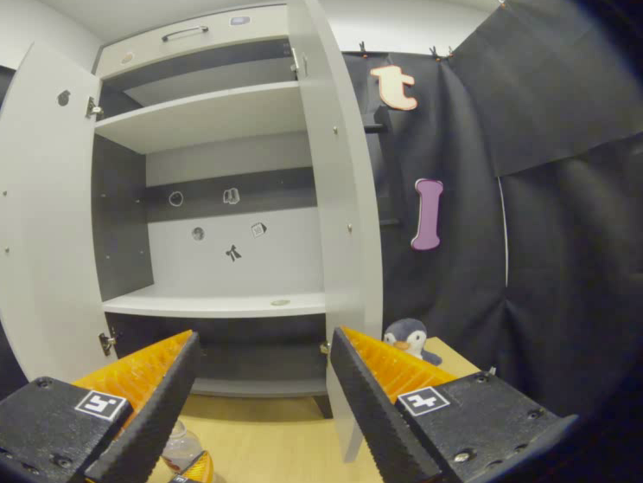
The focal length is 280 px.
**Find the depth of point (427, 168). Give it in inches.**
37.5 inches

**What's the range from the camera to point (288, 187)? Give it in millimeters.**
707 millimeters

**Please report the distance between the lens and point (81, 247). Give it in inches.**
15.4 inches

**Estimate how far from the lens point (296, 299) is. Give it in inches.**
20.9 inches

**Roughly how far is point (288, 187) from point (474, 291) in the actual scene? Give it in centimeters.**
89.1 centimeters

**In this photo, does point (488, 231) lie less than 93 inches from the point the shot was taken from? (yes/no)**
yes

